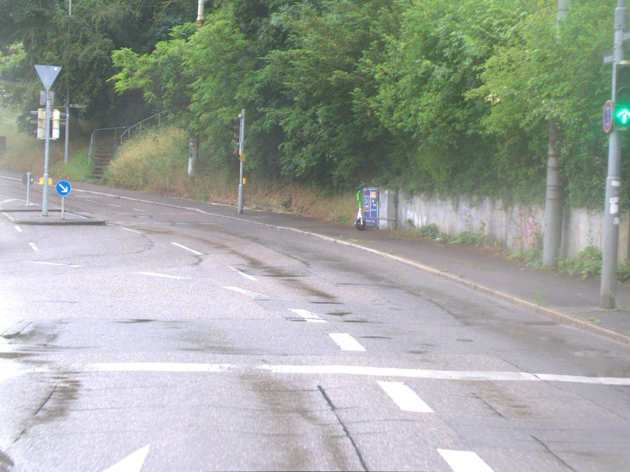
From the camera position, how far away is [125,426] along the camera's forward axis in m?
8.97

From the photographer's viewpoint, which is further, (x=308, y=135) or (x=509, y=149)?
(x=308, y=135)

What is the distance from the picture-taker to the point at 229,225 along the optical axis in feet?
123

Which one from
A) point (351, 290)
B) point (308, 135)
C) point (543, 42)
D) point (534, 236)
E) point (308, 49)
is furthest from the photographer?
point (308, 135)

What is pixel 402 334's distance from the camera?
50.3 feet

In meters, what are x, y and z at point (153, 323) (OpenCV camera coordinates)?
(-1.91, 1.03, 15.93)

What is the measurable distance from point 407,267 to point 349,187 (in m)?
15.7

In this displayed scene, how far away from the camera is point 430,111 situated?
29.6 meters

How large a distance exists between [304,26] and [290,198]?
9.07m

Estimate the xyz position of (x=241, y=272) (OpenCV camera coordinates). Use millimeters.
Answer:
(-1276, 631, 23388)

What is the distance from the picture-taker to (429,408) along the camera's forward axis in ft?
33.1

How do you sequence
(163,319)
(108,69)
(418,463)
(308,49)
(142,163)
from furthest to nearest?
(108,69)
(142,163)
(308,49)
(163,319)
(418,463)

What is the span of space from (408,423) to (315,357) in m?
3.73

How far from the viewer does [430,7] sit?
30.5 m

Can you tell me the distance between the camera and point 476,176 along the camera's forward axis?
31.0 m

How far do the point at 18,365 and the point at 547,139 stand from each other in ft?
51.5

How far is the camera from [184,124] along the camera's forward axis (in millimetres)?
56027

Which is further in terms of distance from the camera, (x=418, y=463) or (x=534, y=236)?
(x=534, y=236)

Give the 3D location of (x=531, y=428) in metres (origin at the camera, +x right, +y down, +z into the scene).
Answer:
(1.53, 1.36, 9.55)

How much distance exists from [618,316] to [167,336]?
6004 millimetres

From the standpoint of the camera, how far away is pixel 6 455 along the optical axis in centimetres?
804

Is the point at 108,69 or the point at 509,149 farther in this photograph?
the point at 108,69

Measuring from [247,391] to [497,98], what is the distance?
13.8 metres
